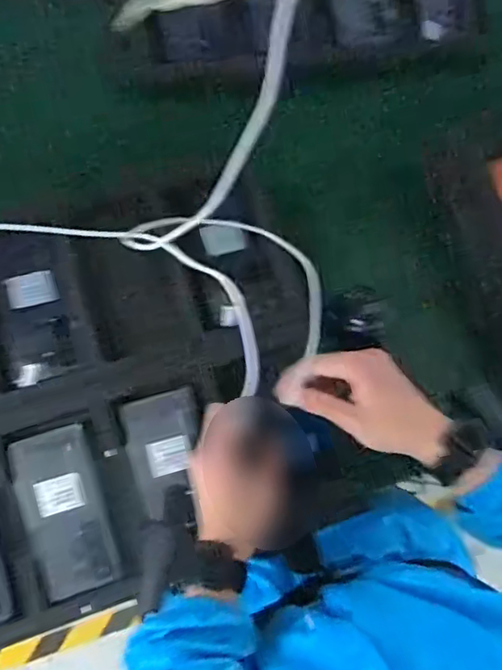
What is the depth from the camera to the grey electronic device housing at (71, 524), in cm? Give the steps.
Edge pixels: (41, 432), (86, 591)
True span across the line of sight ≈ 17.3 cm
Apparent span = √((86 − 41)² + (591 − 432)²) = 165 px
Focal length ≈ 600 px
Distance = focal length × true span ÷ apparent span = 600 × 17.3 ÷ 165 = 62.9 cm
